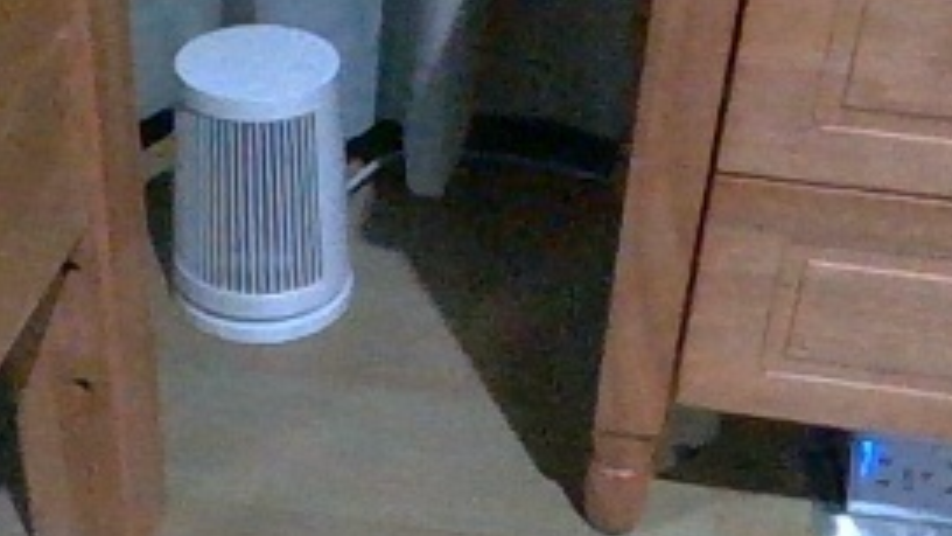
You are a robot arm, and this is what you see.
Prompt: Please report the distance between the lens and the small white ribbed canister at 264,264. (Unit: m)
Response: 0.952 m

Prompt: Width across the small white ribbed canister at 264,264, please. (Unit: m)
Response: 0.113 m

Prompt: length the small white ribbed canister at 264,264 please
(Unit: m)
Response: 0.218 m

